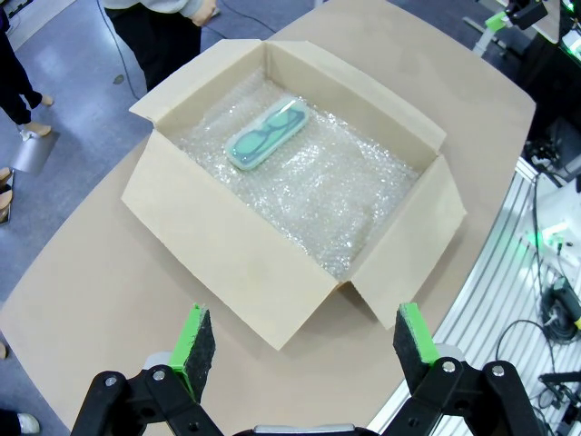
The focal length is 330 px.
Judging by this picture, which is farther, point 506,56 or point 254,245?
point 506,56

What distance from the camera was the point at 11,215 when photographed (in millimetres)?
1385

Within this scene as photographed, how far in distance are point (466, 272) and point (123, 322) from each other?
561 mm

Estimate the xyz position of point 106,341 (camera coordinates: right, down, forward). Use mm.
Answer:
(-285, 183, 434)

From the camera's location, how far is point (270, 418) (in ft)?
1.36

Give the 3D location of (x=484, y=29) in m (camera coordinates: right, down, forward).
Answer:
(1.654, -1.650, 2.114)

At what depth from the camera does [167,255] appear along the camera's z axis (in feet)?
1.59

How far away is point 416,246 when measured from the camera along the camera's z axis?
433 mm

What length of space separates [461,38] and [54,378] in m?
2.92

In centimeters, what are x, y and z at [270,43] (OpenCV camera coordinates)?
(-3.4, -31.8, 52.2)

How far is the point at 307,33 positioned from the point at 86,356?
0.78 metres

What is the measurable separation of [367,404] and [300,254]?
0.829 feet

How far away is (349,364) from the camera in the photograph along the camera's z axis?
44.6cm

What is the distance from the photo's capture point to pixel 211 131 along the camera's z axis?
55.0cm

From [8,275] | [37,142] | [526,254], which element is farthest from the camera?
[37,142]

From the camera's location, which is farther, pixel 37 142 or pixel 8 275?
pixel 37 142

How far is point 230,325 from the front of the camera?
17.97 inches

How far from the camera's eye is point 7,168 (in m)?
1.38

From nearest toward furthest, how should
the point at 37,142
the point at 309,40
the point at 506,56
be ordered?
the point at 309,40
the point at 37,142
the point at 506,56

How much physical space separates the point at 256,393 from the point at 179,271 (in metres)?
0.21

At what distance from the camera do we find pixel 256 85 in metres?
0.58

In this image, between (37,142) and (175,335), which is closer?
(175,335)

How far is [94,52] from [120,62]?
31.4cm
